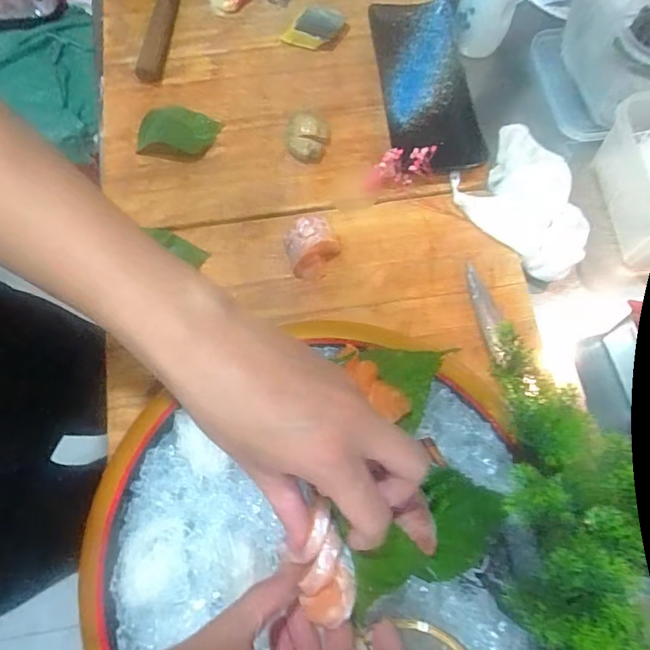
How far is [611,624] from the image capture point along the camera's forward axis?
0.243m

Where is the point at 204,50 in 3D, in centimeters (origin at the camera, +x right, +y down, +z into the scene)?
(-13.1, -30.0, 53.9)

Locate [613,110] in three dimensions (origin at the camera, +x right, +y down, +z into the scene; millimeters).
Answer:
(297, -221, 512)

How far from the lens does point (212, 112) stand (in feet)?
1.688

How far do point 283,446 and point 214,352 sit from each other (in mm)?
56

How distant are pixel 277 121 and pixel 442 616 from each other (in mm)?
456

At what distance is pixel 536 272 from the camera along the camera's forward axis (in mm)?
477

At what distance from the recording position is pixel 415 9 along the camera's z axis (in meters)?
0.538

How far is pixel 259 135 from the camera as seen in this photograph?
50.5 centimetres

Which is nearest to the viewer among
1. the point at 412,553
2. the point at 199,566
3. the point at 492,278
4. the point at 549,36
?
the point at 412,553

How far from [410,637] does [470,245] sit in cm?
32.5

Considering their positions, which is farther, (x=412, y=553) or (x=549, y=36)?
(x=549, y=36)

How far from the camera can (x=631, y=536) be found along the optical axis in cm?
26.0

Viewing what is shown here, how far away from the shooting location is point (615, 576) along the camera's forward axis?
0.253m

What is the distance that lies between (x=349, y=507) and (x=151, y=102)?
1.549 ft

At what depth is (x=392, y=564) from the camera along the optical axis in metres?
0.274

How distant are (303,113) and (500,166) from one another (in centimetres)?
21.1

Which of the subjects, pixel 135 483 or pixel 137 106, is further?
pixel 137 106

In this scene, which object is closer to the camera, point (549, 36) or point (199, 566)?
point (199, 566)

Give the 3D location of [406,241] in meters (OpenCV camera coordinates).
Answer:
(0.076, -0.078, 0.466)

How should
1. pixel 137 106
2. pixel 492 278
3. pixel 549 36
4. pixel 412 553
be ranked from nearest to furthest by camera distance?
pixel 412 553 < pixel 492 278 < pixel 137 106 < pixel 549 36

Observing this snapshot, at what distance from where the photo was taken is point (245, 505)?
331 mm

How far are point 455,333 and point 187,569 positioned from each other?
27.9 centimetres
